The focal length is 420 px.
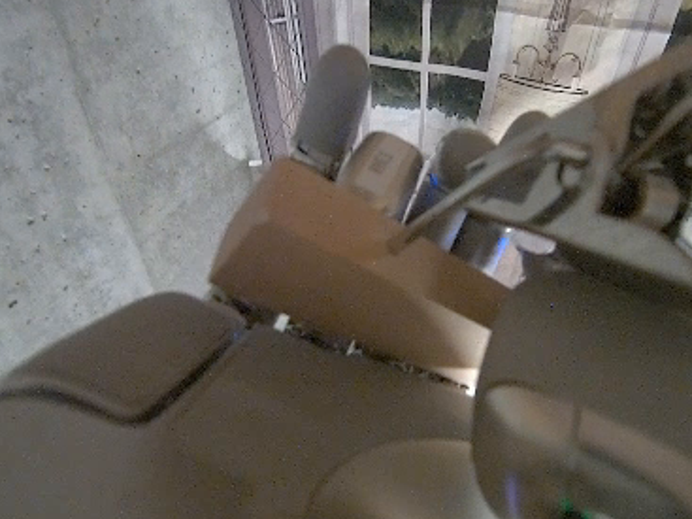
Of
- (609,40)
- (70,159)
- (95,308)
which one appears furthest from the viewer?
(95,308)

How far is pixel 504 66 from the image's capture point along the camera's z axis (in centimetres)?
51.7

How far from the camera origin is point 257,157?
3.180 ft

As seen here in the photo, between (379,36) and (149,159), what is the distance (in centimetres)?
38.8

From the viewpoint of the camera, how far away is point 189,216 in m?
0.807

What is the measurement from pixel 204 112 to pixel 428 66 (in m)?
0.411

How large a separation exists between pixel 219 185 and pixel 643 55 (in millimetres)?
727

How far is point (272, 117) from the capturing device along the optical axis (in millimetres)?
703

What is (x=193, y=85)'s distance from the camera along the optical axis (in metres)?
0.730

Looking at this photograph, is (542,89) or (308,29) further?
(308,29)

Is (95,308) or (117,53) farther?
(95,308)

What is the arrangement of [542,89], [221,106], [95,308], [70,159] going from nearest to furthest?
1. [542,89]
2. [70,159]
3. [95,308]
4. [221,106]

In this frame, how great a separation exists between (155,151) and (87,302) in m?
0.227

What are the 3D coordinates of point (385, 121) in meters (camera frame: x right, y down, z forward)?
(0.065, -0.196, 0.644)

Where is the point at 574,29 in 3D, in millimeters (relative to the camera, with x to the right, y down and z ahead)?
(262, -243, 451)

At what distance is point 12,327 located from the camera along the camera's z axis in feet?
1.818

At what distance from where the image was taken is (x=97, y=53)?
564 mm

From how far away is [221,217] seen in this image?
2.958ft

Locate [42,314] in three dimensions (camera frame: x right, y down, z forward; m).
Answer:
(-0.378, 0.065, 0.587)

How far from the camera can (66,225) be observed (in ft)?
1.926

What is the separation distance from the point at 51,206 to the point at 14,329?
142mm

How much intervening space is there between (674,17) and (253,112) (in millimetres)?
576

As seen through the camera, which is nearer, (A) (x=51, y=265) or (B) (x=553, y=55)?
(B) (x=553, y=55)
